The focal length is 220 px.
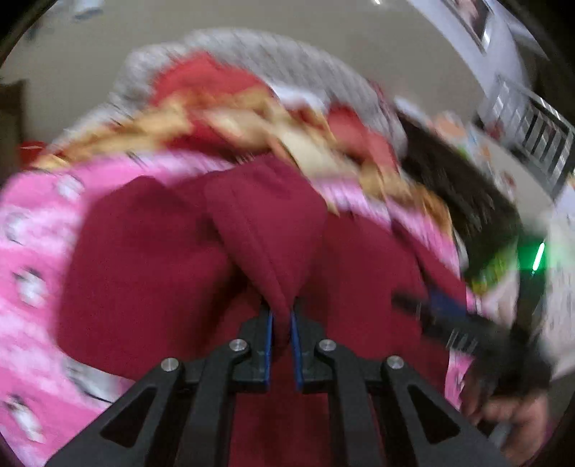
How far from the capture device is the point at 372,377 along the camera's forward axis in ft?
0.20

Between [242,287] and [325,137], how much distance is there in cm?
36.6

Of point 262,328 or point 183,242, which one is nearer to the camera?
point 262,328

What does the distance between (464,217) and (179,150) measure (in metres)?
1.19

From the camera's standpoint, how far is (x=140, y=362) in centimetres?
8.9

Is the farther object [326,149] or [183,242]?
[326,149]

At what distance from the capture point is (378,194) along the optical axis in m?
0.36

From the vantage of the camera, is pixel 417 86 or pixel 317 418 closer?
pixel 317 418

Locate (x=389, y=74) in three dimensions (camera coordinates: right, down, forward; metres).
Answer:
(0.669, -1.030, 0.897)

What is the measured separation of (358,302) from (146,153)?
30.0cm

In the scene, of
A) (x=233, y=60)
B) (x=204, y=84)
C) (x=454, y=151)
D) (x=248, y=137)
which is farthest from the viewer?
(x=454, y=151)

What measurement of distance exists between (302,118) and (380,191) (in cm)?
23.5

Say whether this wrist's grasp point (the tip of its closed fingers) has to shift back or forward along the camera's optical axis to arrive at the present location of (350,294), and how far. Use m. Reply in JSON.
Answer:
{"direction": "forward", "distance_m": 0.071}

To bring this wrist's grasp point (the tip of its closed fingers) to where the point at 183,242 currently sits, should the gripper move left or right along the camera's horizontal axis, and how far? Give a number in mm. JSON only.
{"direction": "left", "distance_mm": 59}

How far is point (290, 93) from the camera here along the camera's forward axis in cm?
61.6

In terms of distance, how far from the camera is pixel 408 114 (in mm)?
1009

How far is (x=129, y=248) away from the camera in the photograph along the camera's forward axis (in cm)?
11.5

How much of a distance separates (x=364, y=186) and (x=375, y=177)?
3.1 centimetres

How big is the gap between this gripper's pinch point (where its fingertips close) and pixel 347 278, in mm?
108

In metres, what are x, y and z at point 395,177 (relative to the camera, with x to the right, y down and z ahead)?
(0.291, -0.170, 0.473)

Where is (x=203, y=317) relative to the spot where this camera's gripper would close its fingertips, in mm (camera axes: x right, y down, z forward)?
(-42, 6, -14)

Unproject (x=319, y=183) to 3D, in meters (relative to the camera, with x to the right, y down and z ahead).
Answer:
(0.060, -0.089, 0.304)

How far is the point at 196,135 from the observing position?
25.1 centimetres

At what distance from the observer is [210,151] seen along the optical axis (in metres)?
0.26

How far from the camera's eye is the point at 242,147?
0.898 ft

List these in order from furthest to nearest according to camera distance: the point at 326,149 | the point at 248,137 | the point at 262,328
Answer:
the point at 326,149
the point at 248,137
the point at 262,328

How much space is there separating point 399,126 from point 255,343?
3.987 ft
